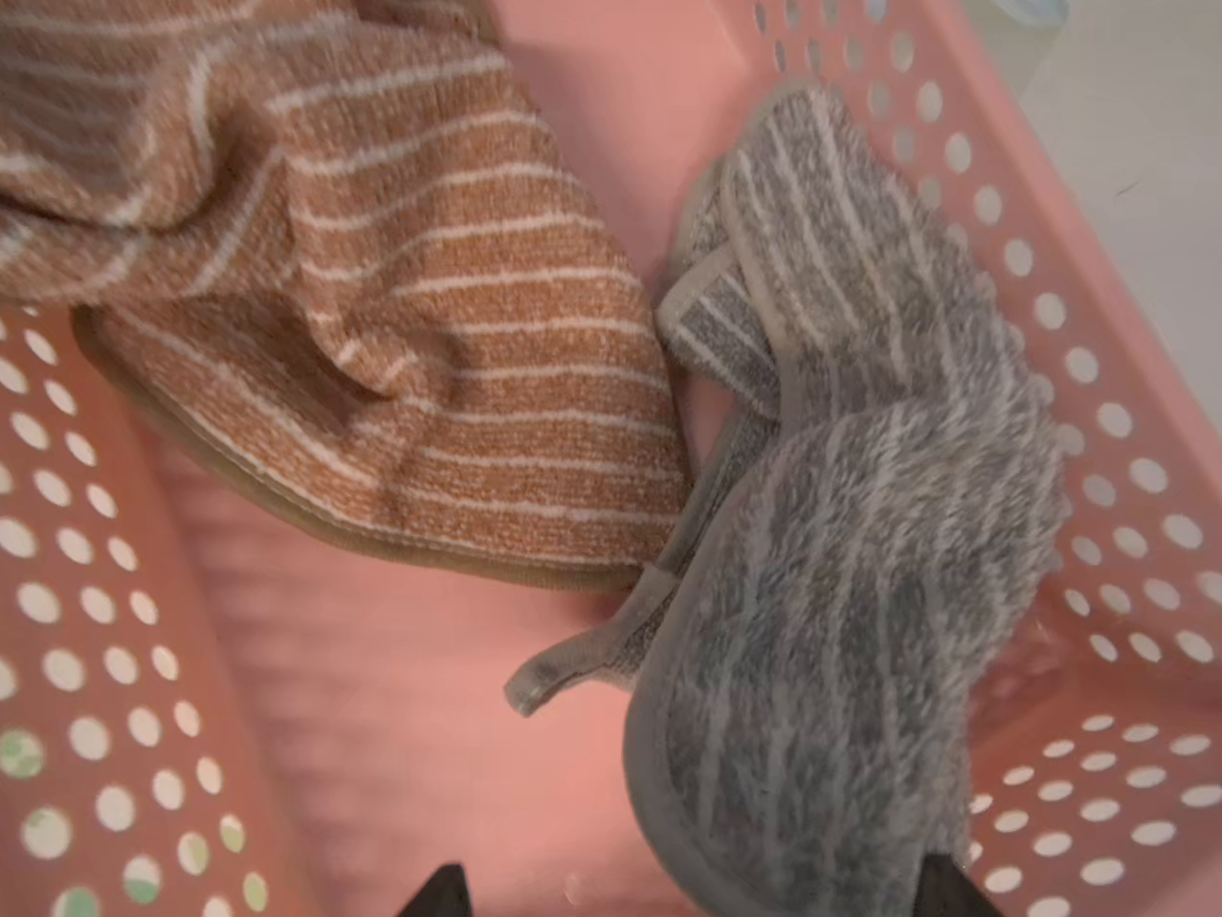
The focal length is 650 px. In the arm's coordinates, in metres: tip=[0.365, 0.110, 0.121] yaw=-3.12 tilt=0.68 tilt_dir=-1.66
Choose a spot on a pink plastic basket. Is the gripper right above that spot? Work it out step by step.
Pink plastic basket: pixel (47, 617)
Where the gripper would land: (670, 853)
Error right in the image: about -0.134 m
Error up in the image: about 0.037 m
Image right, in the arm's axes = (cos(yaw), sin(yaw)) = (cos(-3.12), sin(-3.12)) = (-1.000, -0.022)
Image up, in the arm's axes = (-sin(yaw), cos(yaw)) = (0.022, -1.000)
Move = error right * image right + error up * image up = -0.134 * (-1.000, -0.022) + 0.037 * (0.022, -1.000) = (0.135, -0.034) m
Target = tip + move = (0.365, 0.110) + (0.135, -0.034) = (0.500, 0.076) m
Distance to move = sqrt(0.135^2 + (-0.034)^2) = 0.139 m
Lined up (within 0.02 m)? 0.139 >= 0.02, so no
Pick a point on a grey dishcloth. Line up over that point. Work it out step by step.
Grey dishcloth: pixel (842, 558)
Where the gripper would land: (670, 853)
Error right in the image: about 0.041 m
Error up in the image: about 0.052 m
Image right, in the arm's axes = (cos(yaw), sin(yaw)) = (cos(-3.12), sin(-3.12)) = (-1.000, -0.022)
Image up, in the arm's axes = (-sin(yaw), cos(yaw)) = (0.022, -1.000)
Move = error right * image right + error up * image up = 0.041 * (-1.000, -0.022) + 0.052 * (0.022, -1.000) = (-0.040, -0.053) m
Target = tip + move = (0.365, 0.110) + (-0.040, -0.053) = (0.325, 0.057) m
Distance to move = sqrt((-0.040)^2 + (-0.053)^2) = 0.066 m
Lined up already (within 0.02 m)? 0.066 >= 0.02, so no
